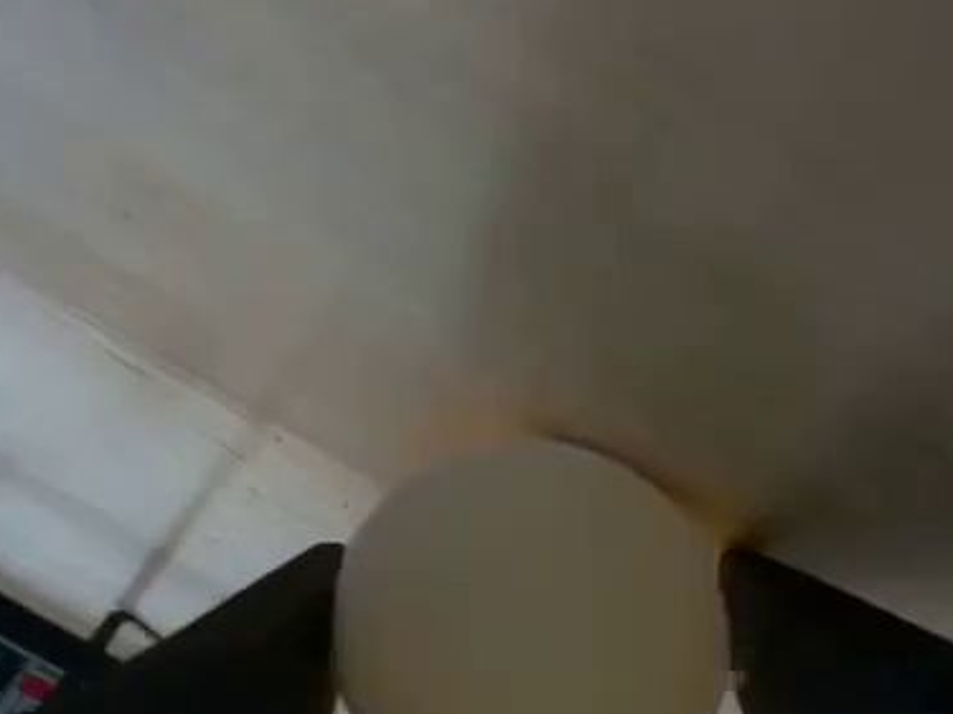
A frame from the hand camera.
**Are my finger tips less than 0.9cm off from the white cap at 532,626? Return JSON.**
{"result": false}

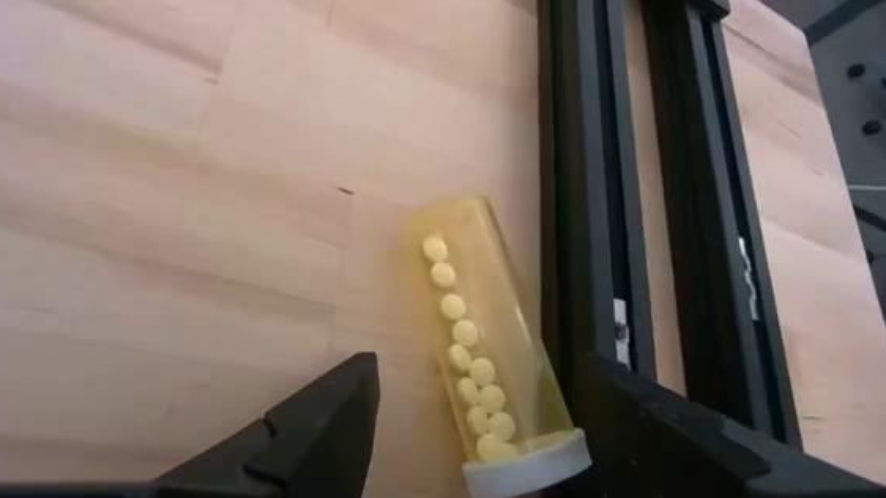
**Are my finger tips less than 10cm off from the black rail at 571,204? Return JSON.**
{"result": true}

